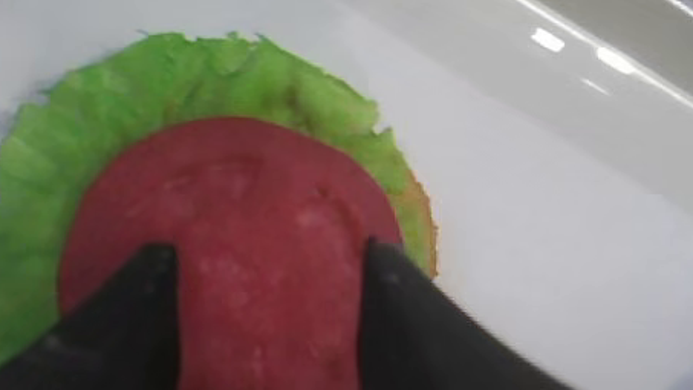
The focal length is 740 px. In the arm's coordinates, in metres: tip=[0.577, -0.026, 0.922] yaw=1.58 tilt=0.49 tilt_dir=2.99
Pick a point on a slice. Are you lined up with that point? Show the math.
Slice: pixel (242, 231)
Going straight down, the gripper lands at: (255, 280)
Offset right in the image ≈ -0.003 m
Offset up in the image ≈ 0.011 m
Image right, in the arm's axes = (cos(yaw), sin(yaw)) = (cos(1.58), sin(1.58)) = (-0.009, 1.000)
Image up, in the arm's axes = (-sin(yaw), cos(yaw)) = (-1.000, -0.009)
Move = offset right × image right + offset up × image up = -0.003 × (-0.009, 1.000) + 0.011 × (-1.000, -0.009) = (-0.011, -0.003) m
Target = tip + move = (0.577, -0.026) + (-0.011, -0.003) = (0.566, -0.029) m
Length of the move = √((-0.011)² + (-0.003)²) = 0.011 m
Lined up (within 0.02 m)? 0.011 < 0.02, so yes
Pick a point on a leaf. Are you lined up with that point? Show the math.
Leaf: pixel (25, 216)
Going straight down, the gripper lands at: (255, 280)
Offset right in the image ≈ -0.055 m
Offset up in the image ≈ 0.014 m
Image right, in the arm's axes = (cos(yaw), sin(yaw)) = (cos(1.58), sin(1.58)) = (-0.009, 1.000)
Image up, in the arm's axes = (-sin(yaw), cos(yaw)) = (-1.000, -0.009)
Move = offset right × image right + offset up × image up = -0.055 × (-0.009, 1.000) + 0.014 × (-1.000, -0.009) = (-0.014, -0.055) m
Target = tip + move = (0.577, -0.026) + (-0.014, -0.055) = (0.563, -0.081) m
Length of the move = √((-0.014)² + (-0.055)²) = 0.057 m
Lined up (within 0.02 m)? 0.057 ≥ 0.02, so no
